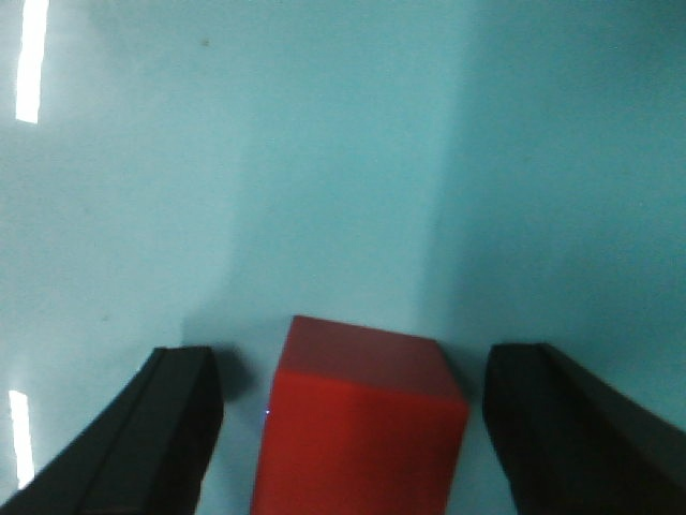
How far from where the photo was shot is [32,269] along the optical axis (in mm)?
129

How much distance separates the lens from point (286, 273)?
0.429ft

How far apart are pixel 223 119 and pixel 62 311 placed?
6.1cm

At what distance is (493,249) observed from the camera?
0.129m

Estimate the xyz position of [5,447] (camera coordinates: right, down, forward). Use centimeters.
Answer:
(-8.5, 5.3, 13.5)

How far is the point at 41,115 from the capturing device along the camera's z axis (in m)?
0.125

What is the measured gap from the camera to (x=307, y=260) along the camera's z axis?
130mm

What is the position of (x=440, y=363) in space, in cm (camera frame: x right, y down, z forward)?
(2.1, 2.7, 11.6)

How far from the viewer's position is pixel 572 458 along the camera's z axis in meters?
0.084

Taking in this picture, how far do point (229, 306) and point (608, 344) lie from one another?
9.4 cm

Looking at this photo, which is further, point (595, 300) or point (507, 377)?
point (595, 300)

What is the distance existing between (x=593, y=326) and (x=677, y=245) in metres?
0.028

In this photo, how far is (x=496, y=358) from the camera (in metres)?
0.115

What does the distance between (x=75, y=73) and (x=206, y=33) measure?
32 millimetres

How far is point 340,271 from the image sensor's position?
0.131 meters

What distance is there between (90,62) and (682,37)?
0.137 m

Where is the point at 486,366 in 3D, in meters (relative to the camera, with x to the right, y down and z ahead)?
(0.036, 0.031, 0.132)

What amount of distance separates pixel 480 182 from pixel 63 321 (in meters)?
0.107

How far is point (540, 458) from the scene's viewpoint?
8.7cm
